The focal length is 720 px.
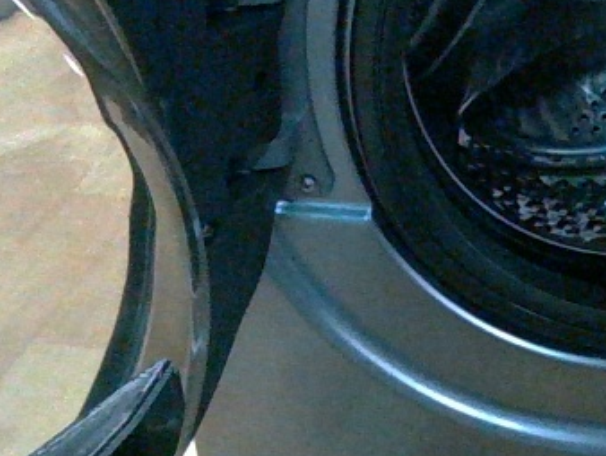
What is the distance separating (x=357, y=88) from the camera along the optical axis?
37.7 cm

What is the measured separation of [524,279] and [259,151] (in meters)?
0.19

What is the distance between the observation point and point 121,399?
0.09 meters

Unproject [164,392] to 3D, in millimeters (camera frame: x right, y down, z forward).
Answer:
(-18, 21, 95)

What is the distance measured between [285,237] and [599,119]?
50.4cm

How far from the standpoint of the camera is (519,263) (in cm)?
44.7

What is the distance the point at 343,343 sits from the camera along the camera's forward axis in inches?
18.00

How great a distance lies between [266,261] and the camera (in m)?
0.43

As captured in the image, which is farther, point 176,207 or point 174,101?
point 174,101

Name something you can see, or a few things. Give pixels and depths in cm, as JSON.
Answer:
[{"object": "washing machine", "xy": [436, 444], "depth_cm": 49.3}]

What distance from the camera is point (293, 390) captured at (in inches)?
19.22

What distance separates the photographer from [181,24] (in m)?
0.29

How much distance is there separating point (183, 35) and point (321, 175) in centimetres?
13.9

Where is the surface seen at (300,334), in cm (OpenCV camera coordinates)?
(-0.1, 6.8, 46.1)

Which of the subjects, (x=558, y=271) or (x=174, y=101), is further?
(x=558, y=271)

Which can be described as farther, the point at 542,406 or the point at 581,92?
the point at 581,92

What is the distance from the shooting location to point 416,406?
1.568 feet

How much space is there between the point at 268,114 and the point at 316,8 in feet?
0.19
